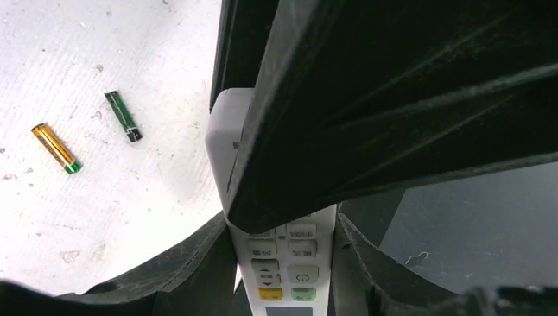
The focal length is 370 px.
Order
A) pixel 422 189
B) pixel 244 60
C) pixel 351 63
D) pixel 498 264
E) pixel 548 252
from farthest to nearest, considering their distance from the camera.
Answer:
1. pixel 548 252
2. pixel 498 264
3. pixel 422 189
4. pixel 244 60
5. pixel 351 63

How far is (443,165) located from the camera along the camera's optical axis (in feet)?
0.25

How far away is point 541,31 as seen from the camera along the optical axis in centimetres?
5.6

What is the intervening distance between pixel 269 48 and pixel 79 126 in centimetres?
28.6

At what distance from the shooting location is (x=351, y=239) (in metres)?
0.11

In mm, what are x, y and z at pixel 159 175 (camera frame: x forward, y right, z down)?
(330, -104, 16)

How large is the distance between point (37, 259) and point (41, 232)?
22 mm

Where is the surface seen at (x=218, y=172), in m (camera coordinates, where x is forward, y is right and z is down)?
(0.101, -0.016, 0.004)

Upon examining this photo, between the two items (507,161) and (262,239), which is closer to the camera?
(507,161)

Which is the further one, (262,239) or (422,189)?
(422,189)

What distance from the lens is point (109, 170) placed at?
316 millimetres

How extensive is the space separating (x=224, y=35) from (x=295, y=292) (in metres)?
0.10

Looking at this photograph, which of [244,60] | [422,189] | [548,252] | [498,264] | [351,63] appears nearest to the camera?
[351,63]

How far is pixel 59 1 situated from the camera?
11.62 inches

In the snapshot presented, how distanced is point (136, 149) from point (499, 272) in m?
0.49

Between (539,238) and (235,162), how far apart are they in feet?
1.95

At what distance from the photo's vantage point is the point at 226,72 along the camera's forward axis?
0.359 feet

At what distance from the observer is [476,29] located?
0.198 feet

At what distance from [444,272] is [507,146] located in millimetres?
447

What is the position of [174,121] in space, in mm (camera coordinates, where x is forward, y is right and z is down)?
(331, -90, -32)

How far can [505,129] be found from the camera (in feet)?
0.23

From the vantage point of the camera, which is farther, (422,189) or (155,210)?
(422,189)

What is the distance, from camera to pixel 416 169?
0.08 meters
